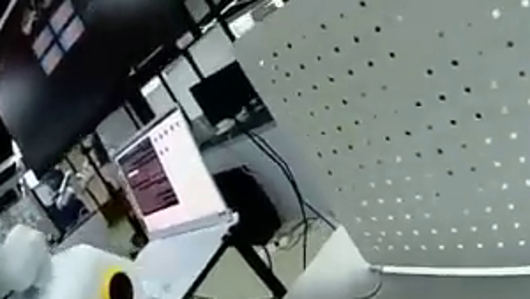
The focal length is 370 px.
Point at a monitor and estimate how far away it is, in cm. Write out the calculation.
Location: (170, 188)
Endpoints: (144, 130), (189, 228)
Apparent size = √((189 - 144)² + (228 - 130)²) = 108 px
Real size ≈ 23.5 cm
Depth = focal length × real size / apparent size = 370 × 23.5 / 108 = 80.5 cm
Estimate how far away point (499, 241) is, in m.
0.350
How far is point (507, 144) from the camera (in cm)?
28.9
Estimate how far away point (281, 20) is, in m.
0.371
